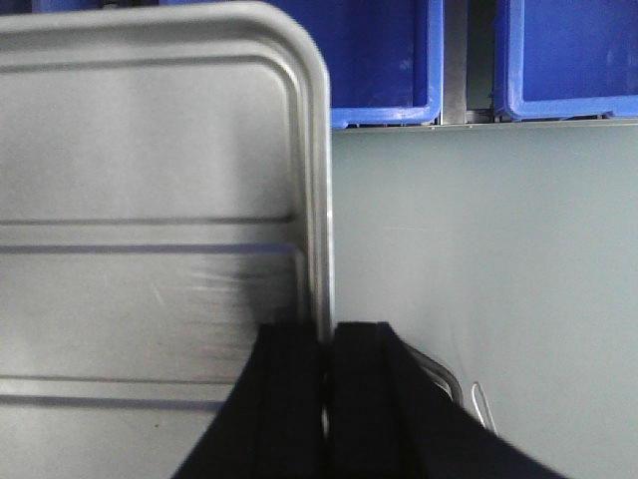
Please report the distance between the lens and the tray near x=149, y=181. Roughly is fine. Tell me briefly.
The depth is 0.12 m.
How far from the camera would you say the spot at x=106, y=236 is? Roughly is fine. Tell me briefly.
It's roughly 0.13 m from the lens.
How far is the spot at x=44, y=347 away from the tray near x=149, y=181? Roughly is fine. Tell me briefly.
~0.06 m
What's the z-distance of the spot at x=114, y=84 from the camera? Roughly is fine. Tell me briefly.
Around 0.12 m.
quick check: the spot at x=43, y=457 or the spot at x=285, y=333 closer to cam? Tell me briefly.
The spot at x=285, y=333 sits closer.
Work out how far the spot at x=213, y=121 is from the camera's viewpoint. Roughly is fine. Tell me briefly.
The depth is 0.12 m.
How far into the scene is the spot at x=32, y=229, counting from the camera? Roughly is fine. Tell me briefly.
Around 0.13 m.
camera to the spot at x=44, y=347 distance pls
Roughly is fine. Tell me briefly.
Close to 0.14 m.
